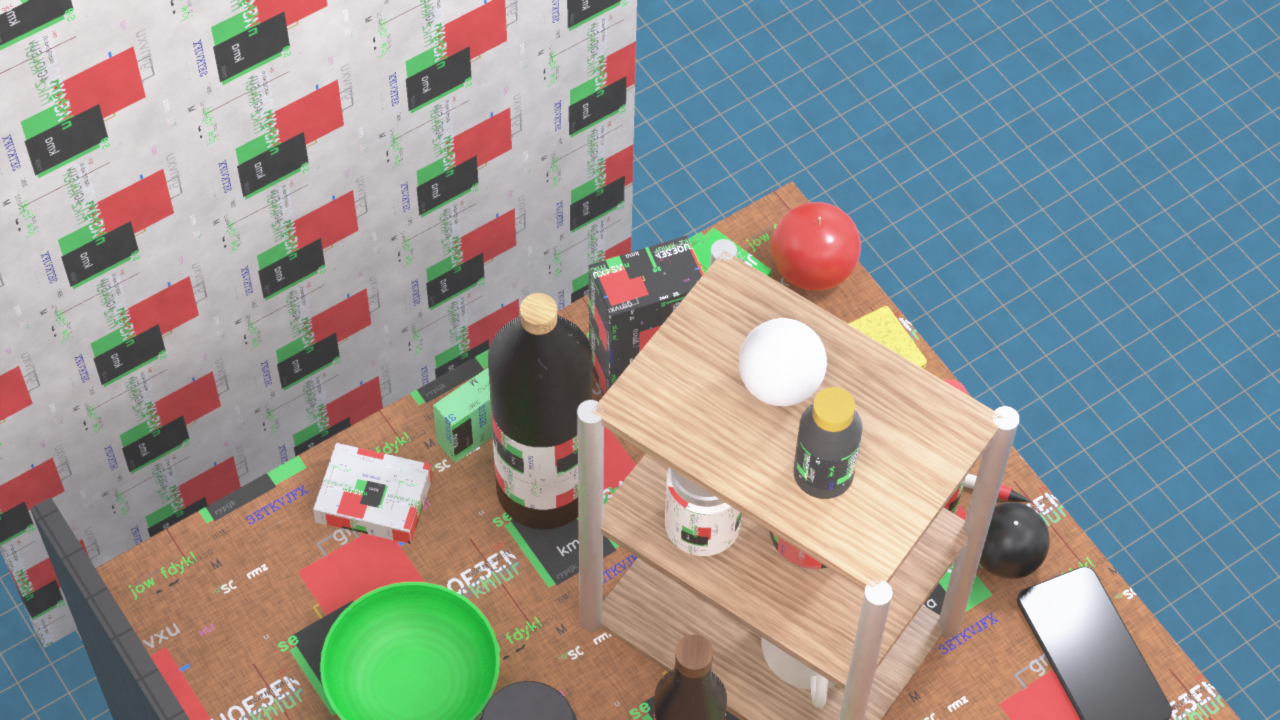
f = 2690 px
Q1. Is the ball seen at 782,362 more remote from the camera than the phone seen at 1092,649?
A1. no

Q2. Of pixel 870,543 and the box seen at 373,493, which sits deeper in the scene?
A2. box seen at 373,493

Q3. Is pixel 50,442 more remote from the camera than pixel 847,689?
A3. yes

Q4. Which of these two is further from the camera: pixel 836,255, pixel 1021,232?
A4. pixel 1021,232

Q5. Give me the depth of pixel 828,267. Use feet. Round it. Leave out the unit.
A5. 8

